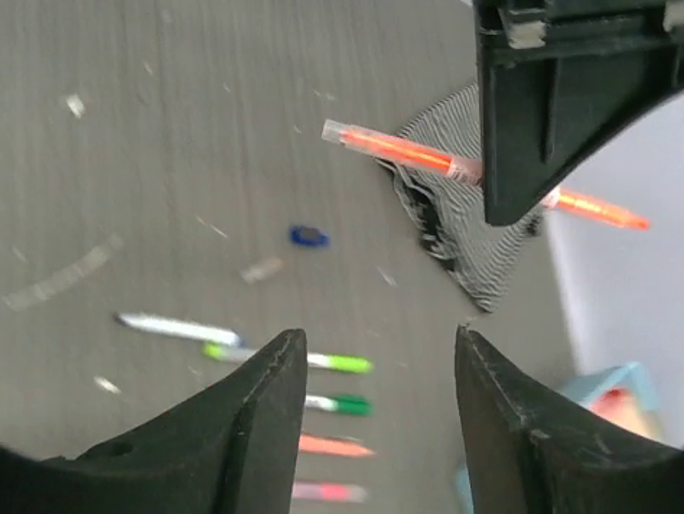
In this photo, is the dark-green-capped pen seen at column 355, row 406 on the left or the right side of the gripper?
Left
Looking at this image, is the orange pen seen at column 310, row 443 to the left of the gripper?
Yep
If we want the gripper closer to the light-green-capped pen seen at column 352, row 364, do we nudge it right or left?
Left
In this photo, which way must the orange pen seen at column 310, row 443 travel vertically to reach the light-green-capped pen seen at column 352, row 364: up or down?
Up
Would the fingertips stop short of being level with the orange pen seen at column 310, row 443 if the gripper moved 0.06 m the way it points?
Yep
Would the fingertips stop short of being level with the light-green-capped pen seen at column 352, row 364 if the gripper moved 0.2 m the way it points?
Nope
